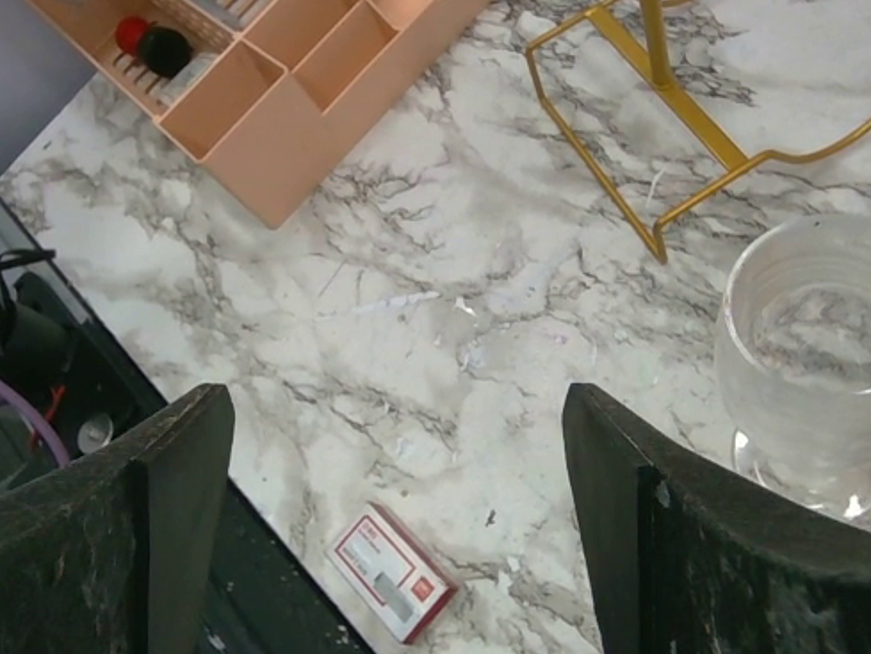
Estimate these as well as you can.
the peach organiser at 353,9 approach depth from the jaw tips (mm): 416
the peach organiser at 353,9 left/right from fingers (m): left by 0.046
